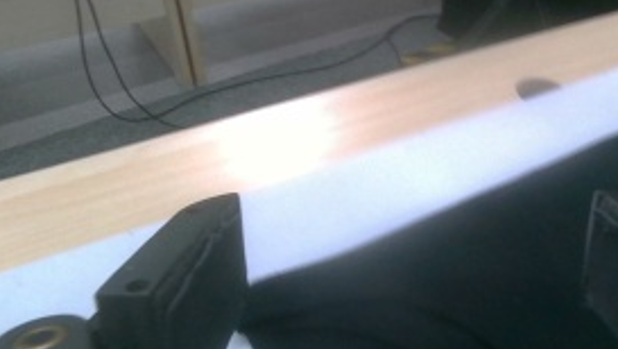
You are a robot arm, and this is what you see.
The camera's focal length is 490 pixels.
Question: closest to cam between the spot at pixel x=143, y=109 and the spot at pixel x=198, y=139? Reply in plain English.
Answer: I'd say the spot at pixel x=198, y=139.

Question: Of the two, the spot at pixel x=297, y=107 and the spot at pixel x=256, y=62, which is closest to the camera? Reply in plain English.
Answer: The spot at pixel x=297, y=107 is closest.

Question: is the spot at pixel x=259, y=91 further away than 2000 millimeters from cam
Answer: No.

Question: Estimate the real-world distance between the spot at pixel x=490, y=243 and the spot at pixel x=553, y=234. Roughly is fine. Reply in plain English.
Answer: It's about 42 millimeters.

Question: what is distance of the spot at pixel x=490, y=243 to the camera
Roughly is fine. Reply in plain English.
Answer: Maybe 279 millimeters.

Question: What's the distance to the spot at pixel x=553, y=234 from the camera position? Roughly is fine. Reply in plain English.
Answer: The depth is 282 millimeters.

